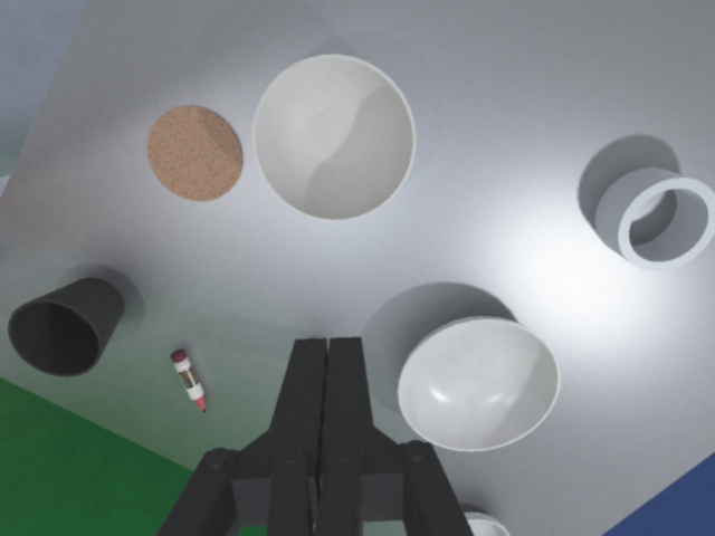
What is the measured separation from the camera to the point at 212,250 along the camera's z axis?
51.1cm

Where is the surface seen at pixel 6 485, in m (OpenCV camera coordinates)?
(-0.540, 0.334, 0.709)

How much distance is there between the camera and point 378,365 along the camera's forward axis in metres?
0.573

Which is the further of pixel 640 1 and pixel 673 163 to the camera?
pixel 673 163

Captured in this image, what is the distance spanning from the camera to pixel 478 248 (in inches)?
20.18

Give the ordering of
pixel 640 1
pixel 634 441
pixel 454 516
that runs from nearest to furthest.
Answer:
pixel 454 516 → pixel 640 1 → pixel 634 441

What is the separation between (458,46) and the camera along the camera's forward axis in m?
0.432

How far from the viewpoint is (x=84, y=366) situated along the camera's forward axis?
48.3cm

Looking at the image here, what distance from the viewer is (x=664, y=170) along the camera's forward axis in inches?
18.41

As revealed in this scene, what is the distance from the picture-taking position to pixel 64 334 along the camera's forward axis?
1.688 feet

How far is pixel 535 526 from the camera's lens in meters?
0.690

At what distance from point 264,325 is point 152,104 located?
0.867 ft

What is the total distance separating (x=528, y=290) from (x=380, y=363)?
0.646 feet

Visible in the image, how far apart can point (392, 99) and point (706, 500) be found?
2.253m

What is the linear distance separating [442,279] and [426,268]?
0.96 inches

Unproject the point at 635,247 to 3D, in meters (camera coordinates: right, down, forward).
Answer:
(0.305, -0.023, 0.507)

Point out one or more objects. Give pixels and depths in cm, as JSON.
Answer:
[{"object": "cup", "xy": [64, 331], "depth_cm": 51.7}, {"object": "marker", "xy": [188, 377], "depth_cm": 55.9}, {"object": "bowl", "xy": [334, 139], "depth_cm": 46.1}, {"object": "coaster", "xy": [194, 153], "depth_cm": 46.5}]

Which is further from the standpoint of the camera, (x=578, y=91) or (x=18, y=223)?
(x=18, y=223)
